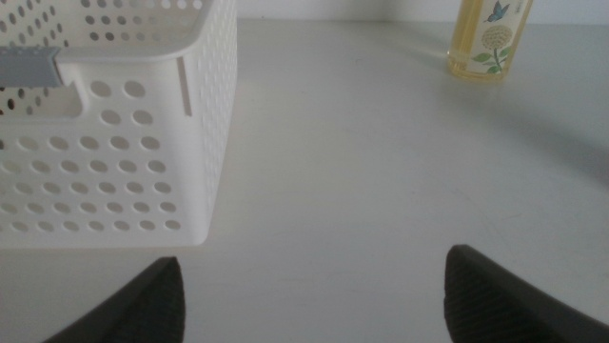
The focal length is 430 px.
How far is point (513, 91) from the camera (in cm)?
44.5
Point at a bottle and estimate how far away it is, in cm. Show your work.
Pixel: (491, 19)
Endpoints: (455, 28), (517, 44)
Size in the image = √((517 - 455)² + (44 - 28)²) = 64 px
Physical size ≈ 6.3 cm
Depth = focal length × physical size / size in the image = 430 × 6.3 / 64 = 42.3 cm
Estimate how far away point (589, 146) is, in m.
0.37
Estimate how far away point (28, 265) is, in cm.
26.3
